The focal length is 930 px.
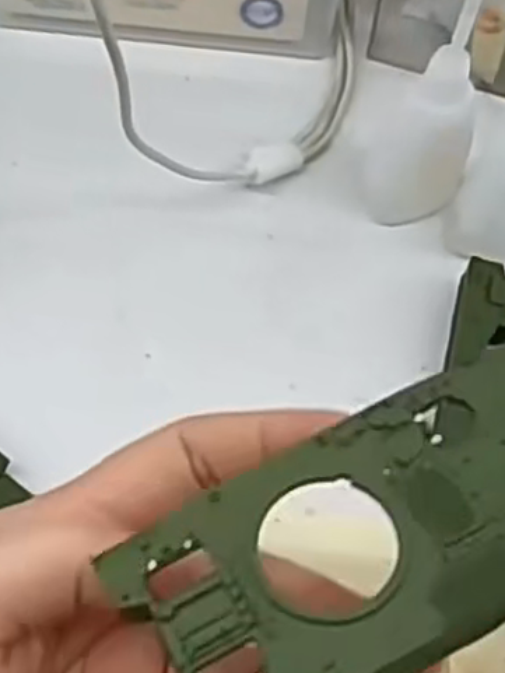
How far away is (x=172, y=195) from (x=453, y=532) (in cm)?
26.5

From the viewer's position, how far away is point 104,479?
217 mm

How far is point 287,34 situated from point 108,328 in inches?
7.46

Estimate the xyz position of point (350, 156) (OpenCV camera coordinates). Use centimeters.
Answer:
(4.5, -8.3, 43.0)

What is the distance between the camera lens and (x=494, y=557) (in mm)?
172

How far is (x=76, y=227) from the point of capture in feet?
1.290

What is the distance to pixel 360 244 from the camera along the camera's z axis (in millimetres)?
408

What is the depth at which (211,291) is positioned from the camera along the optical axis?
384 millimetres

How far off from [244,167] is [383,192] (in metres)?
0.061

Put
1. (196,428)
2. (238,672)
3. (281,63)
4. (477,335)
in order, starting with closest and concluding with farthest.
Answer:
(238,672)
(196,428)
(477,335)
(281,63)

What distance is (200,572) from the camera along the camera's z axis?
175 millimetres

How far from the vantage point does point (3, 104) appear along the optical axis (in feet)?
1.522

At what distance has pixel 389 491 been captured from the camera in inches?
7.11

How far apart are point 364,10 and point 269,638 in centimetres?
37.5

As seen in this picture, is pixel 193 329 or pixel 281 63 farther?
pixel 281 63

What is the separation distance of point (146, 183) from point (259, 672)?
0.936 feet

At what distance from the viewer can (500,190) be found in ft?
1.242

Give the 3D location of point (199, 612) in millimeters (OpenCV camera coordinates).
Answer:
(-10, 50, 171)

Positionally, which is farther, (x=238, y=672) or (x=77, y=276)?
(x=77, y=276)

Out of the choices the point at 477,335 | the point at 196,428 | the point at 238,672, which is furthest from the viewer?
the point at 477,335

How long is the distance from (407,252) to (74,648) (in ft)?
0.810

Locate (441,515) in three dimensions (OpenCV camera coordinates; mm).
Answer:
(35, 33, 177)
